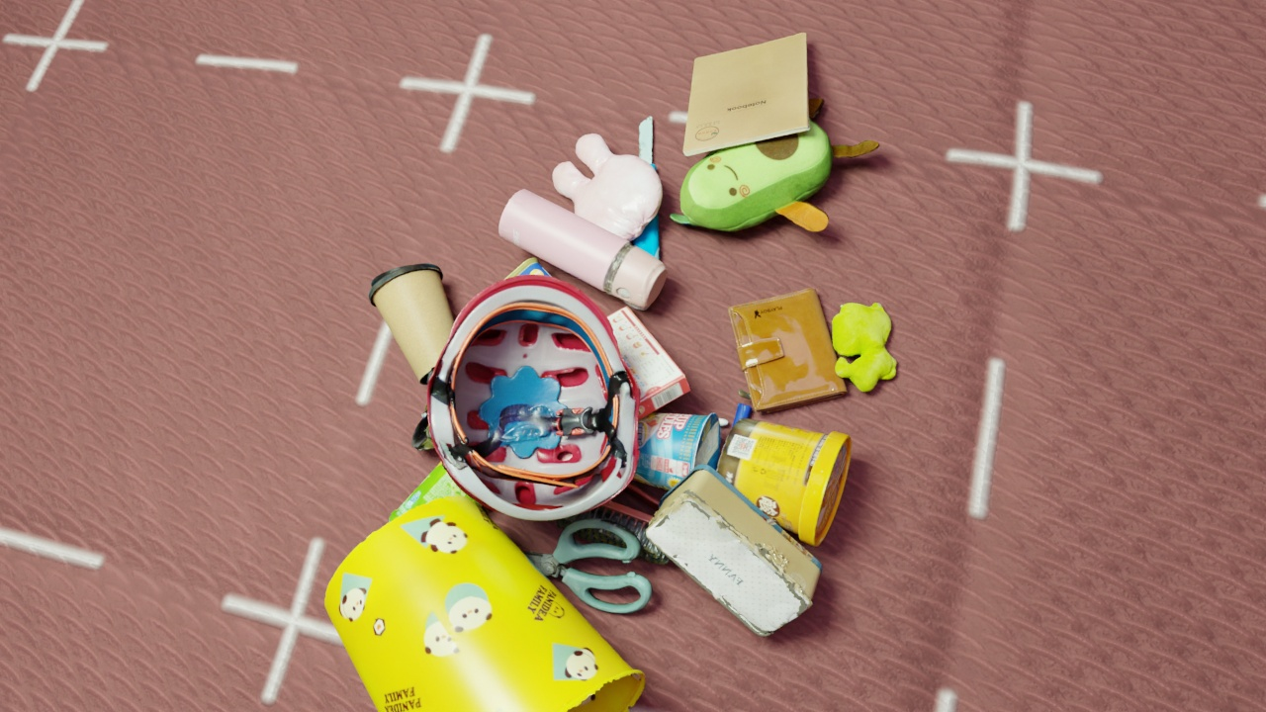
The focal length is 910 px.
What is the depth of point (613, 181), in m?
1.084
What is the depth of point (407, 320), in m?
1.038
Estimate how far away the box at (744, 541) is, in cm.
90.7
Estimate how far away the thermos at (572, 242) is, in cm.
106.7
